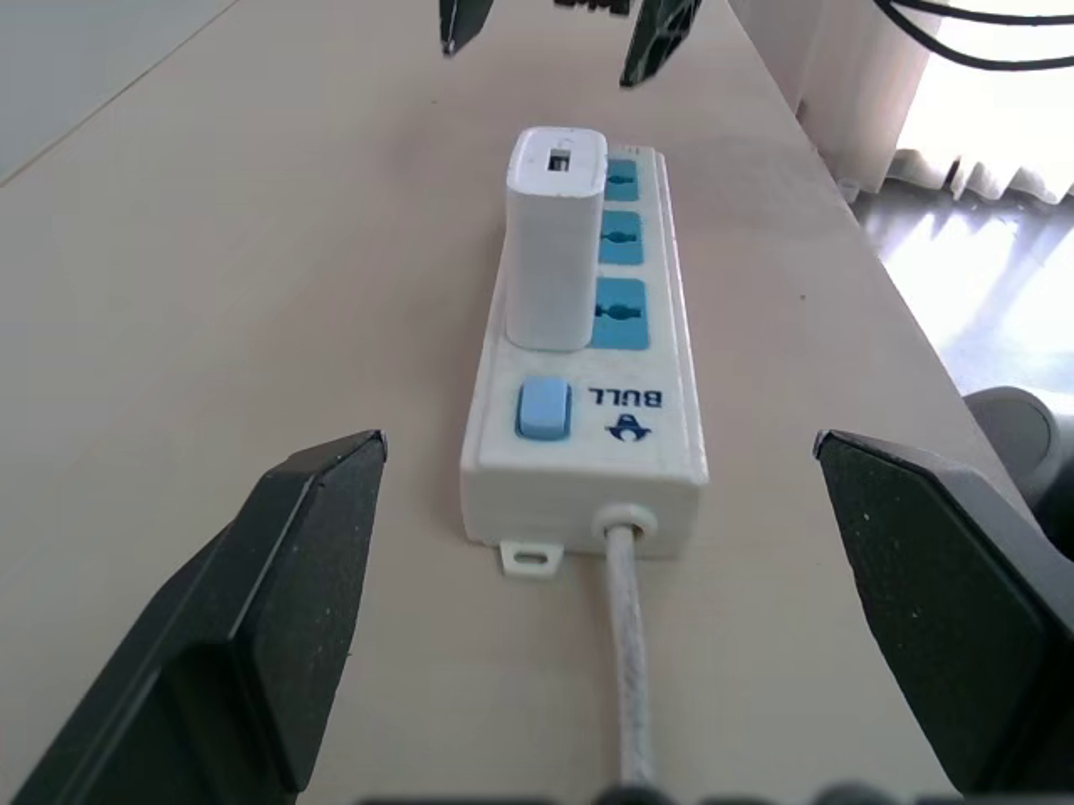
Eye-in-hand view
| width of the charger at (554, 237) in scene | 22 mm |
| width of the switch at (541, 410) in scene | 12 mm |
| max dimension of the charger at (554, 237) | 56 mm |
